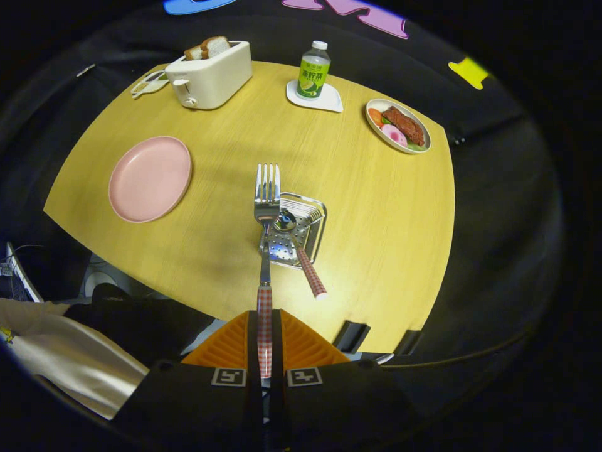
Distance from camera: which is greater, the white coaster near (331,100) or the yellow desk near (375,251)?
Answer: white coaster
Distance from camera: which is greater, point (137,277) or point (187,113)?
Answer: point (187,113)
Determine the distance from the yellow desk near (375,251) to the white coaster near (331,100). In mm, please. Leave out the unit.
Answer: 426
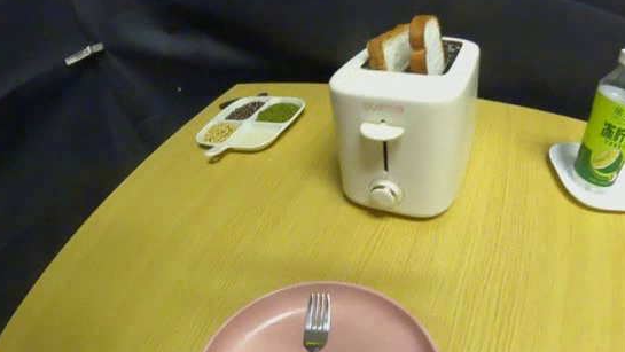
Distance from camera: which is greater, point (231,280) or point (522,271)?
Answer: point (231,280)
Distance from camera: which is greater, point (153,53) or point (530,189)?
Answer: point (153,53)
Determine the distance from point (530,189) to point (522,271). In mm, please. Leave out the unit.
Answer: 146
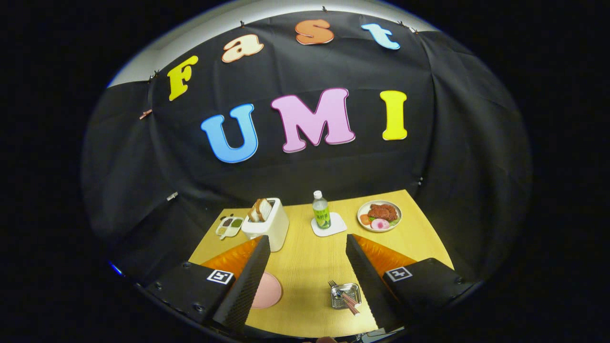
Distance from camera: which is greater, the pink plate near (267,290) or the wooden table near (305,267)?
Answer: wooden table
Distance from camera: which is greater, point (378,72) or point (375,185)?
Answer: point (375,185)
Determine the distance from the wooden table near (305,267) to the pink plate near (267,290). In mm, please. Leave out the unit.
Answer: 177
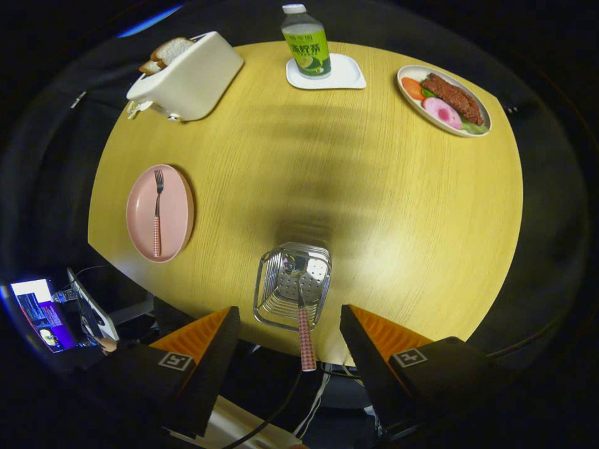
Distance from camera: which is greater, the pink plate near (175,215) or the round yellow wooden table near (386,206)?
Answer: pink plate
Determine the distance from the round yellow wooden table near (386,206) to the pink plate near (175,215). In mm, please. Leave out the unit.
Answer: 363
